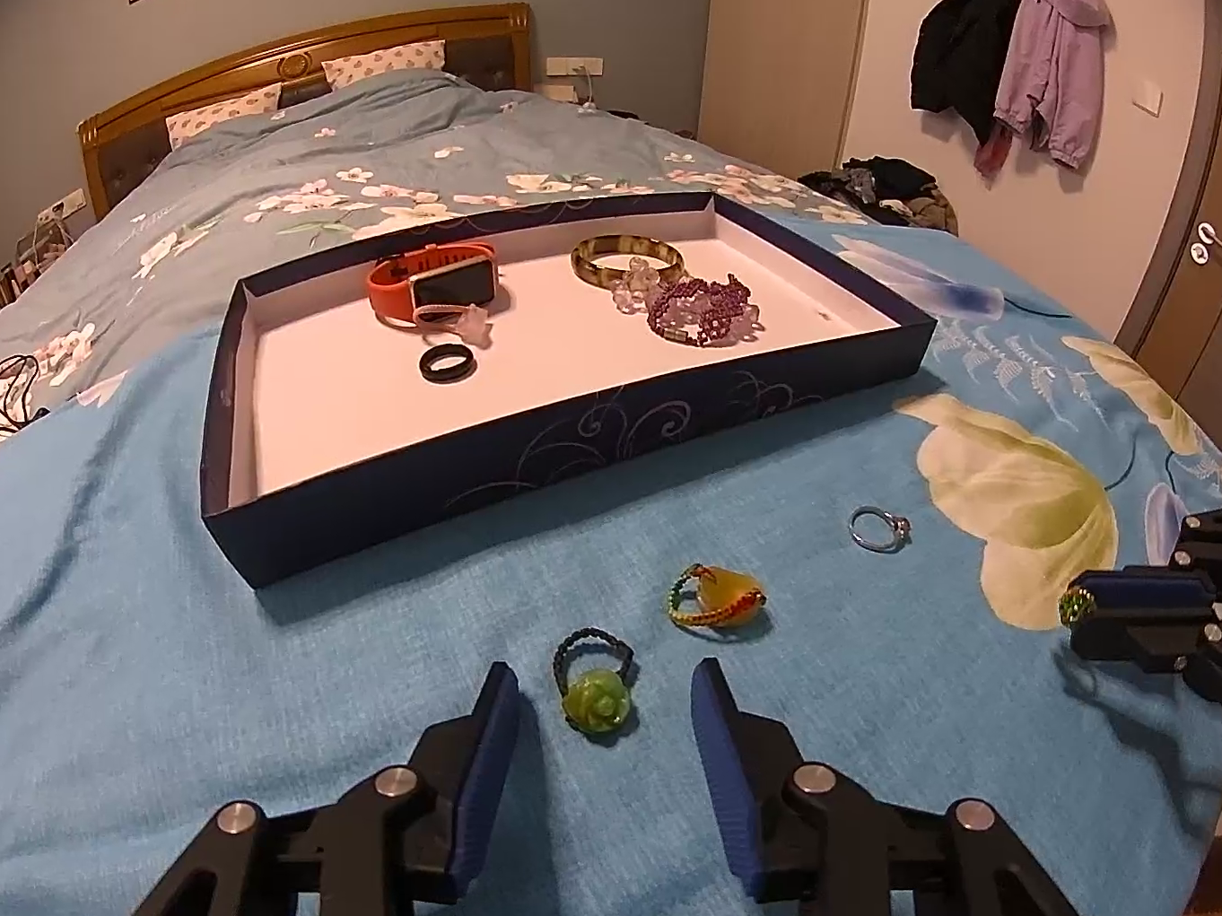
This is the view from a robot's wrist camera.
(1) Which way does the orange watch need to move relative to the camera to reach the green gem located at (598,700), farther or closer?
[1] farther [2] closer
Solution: 2
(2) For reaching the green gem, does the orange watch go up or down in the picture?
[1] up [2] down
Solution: 2
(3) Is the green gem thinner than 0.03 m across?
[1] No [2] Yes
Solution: 2
